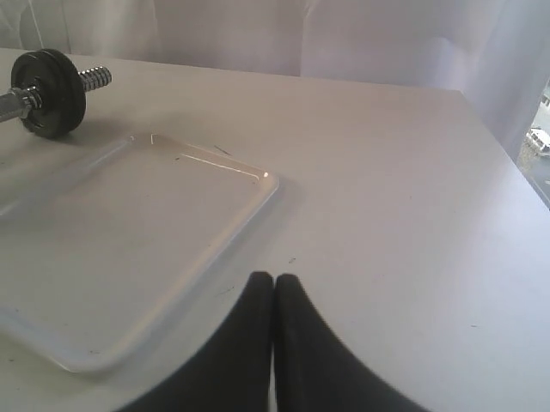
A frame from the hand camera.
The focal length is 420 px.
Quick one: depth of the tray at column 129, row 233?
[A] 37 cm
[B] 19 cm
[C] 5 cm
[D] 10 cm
A
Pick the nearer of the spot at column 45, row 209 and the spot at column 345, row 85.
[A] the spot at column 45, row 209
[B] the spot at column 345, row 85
A
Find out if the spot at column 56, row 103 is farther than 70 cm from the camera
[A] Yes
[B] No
B
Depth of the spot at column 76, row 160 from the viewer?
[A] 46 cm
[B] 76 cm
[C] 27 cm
A
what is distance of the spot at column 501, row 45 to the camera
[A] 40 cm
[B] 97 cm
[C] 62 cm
C
